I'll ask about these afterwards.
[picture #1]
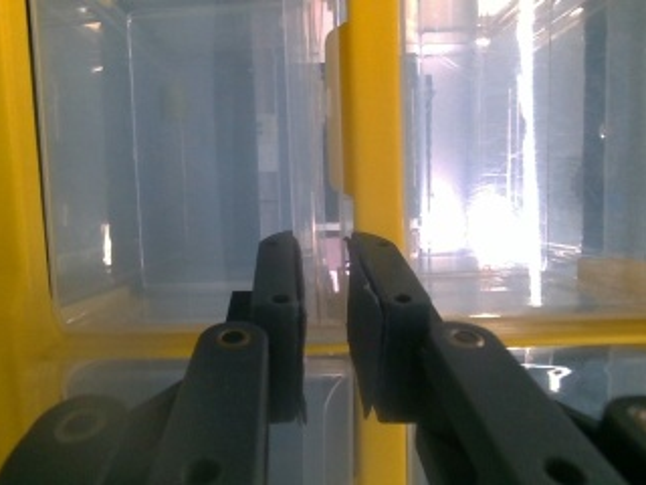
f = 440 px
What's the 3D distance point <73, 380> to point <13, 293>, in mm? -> 31
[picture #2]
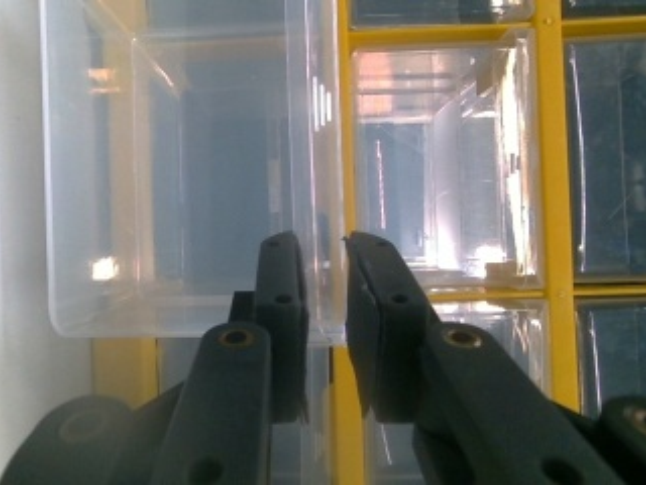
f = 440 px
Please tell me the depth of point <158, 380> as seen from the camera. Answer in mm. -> 197
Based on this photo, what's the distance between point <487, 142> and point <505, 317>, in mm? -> 82
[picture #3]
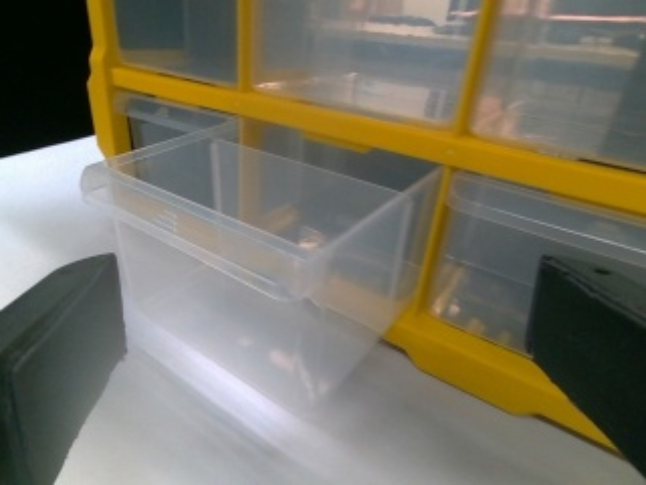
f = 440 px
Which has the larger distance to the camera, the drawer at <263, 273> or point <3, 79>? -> point <3, 79>
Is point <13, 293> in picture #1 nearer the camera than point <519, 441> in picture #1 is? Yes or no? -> no
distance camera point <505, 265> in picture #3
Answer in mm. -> 203
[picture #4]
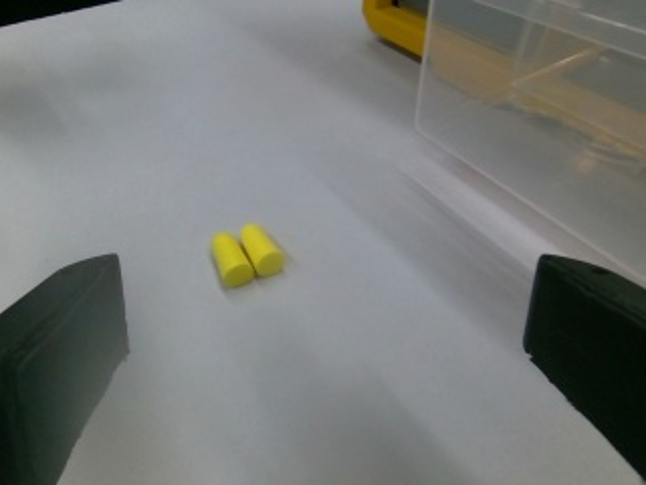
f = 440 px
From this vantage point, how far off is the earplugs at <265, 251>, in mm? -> 174
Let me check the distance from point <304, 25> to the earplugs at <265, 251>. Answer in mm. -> 251
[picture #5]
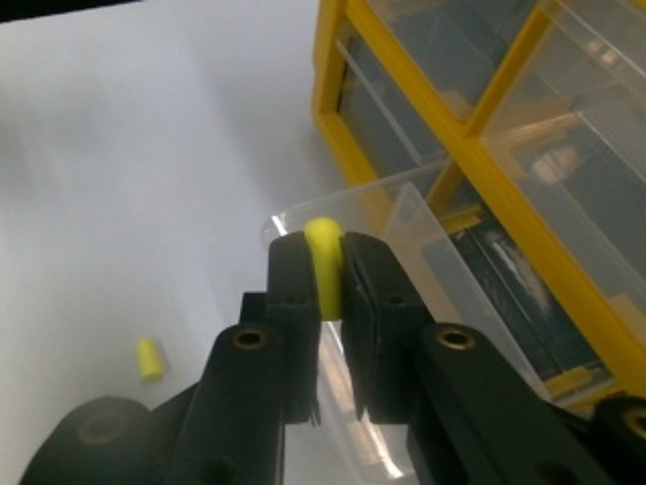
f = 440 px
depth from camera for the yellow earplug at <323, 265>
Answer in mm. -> 92
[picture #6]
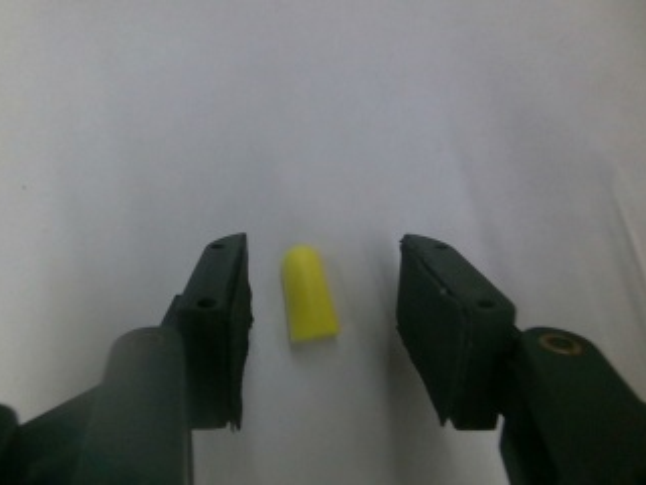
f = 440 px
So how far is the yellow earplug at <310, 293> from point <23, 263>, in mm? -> 88
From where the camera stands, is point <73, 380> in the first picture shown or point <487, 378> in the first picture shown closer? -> point <487, 378> in the first picture shown
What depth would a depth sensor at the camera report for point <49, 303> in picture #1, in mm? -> 111
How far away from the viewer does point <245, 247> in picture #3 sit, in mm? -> 136
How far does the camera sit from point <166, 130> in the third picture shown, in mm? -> 294
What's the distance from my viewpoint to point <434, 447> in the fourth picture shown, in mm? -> 137
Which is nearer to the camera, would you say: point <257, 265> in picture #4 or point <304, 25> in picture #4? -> point <257, 265> in picture #4
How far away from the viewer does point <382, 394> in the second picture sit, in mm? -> 77
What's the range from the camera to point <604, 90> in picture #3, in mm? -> 161
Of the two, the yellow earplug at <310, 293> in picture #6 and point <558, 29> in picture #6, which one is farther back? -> point <558, 29> in picture #6
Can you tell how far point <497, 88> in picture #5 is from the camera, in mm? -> 189
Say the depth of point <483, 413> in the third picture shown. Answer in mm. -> 213
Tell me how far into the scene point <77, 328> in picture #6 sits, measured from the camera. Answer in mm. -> 121
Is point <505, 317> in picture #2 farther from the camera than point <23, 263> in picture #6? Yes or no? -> yes
